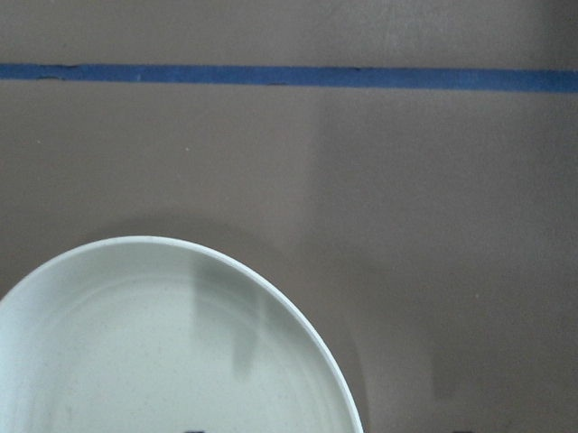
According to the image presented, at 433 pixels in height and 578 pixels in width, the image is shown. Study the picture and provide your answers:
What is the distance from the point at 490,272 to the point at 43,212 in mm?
244

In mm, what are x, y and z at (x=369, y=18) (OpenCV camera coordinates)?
(41, -101, 213)

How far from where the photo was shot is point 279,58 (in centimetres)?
22.0

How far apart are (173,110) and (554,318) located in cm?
21.4

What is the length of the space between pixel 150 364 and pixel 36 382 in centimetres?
6.4

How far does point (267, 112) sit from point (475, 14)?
0.112 metres

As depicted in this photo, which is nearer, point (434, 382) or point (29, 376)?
point (434, 382)

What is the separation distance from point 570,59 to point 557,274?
3.90 inches

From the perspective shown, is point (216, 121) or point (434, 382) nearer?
point (434, 382)

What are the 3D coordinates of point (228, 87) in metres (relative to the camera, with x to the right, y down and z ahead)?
(-0.033, -0.069, 0.225)

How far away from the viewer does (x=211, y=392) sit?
0.681 ft

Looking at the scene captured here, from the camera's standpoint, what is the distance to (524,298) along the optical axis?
0.617 feet

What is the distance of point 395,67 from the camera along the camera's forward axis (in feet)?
0.678

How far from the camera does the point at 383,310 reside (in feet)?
0.656

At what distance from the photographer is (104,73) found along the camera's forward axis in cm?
24.1

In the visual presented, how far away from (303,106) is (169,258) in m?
0.103

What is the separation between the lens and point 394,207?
0.203 meters

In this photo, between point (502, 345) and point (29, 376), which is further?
point (29, 376)

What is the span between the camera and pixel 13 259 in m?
0.247

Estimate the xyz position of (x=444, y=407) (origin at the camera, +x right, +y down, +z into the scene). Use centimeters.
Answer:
(7.2, 8.9, 19.1)

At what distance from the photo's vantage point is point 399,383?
196 millimetres
